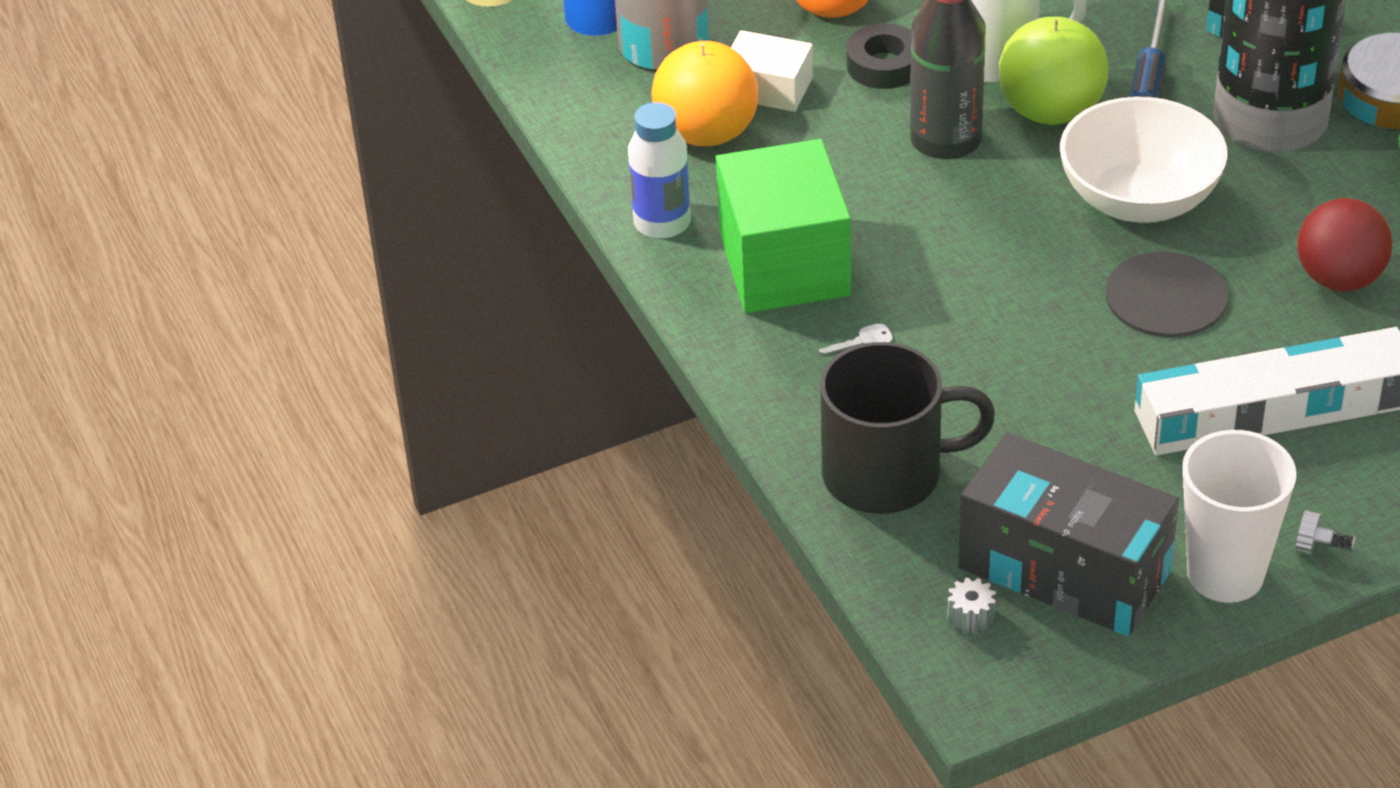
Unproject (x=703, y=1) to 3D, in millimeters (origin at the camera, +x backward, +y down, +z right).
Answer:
(-2249, -310, 3)

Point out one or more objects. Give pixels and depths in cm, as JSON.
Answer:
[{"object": "box", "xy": [1271, 390], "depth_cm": 194.2}, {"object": "key", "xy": [864, 336], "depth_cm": 204.4}]

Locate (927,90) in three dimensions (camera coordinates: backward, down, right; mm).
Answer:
(-2144, -228, 171)

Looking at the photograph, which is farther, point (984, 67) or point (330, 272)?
point (330, 272)

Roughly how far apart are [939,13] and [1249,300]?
0.31m

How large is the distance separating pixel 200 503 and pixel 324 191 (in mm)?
540

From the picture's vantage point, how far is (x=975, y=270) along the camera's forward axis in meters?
2.09

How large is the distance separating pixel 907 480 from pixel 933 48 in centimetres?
37.7

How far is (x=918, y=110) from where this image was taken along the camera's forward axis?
2.17 meters

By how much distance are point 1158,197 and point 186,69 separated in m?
1.94

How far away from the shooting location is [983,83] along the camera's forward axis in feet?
7.08

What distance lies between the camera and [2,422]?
10.844 feet

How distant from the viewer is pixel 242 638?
3.06m

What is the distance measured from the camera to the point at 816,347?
6.703 feet

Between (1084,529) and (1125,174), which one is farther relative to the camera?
(1125,174)

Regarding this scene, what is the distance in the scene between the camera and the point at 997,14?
220.3 cm

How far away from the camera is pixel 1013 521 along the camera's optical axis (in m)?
1.83
